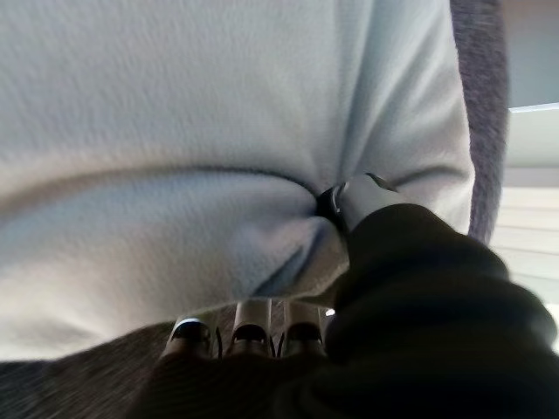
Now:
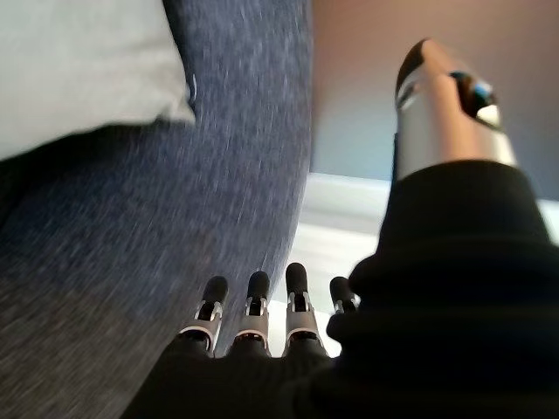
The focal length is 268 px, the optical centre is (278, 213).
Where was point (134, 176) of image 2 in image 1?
hidden
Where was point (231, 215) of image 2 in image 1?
hidden
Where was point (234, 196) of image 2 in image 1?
hidden
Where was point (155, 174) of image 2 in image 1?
hidden
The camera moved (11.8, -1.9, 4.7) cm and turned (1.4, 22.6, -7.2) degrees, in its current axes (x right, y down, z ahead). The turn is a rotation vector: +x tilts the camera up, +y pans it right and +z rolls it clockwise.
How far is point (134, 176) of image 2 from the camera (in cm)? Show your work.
Same point in image 1: hidden, so can't triangulate
Depth by eye ≈ 38.9 cm
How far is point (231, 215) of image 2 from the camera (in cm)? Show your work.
Same point in image 1: hidden, so can't triangulate
Depth by eye ≈ 39.7 cm
